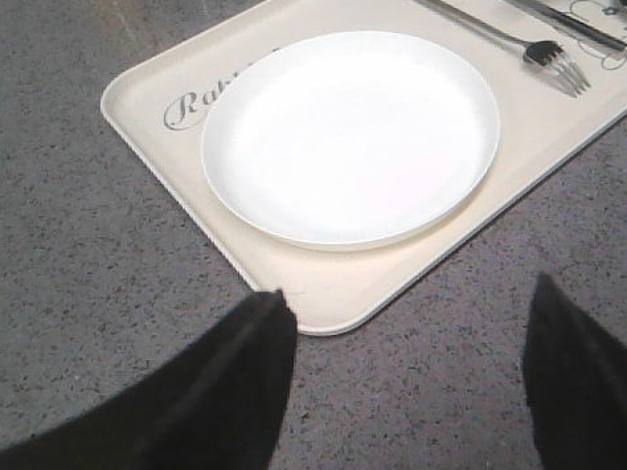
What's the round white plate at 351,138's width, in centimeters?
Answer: 18.1 cm.
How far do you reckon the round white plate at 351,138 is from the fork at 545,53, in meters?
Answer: 0.146 m.
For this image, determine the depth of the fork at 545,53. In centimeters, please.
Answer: 44.3 cm.
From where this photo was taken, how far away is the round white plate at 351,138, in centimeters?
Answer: 41.4 cm.
